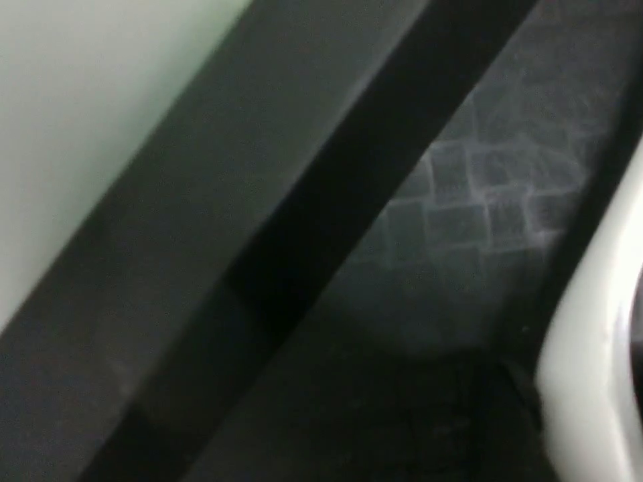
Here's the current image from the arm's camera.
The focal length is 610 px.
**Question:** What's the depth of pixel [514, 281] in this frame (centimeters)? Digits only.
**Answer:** 13.1

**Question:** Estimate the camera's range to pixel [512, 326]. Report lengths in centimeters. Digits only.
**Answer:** 13.0

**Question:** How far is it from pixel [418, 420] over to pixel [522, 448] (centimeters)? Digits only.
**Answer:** 4.8

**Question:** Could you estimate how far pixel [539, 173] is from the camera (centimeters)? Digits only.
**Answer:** 13.3

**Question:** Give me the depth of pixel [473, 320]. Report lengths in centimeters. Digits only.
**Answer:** 13.2

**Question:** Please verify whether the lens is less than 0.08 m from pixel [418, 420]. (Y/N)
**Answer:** N

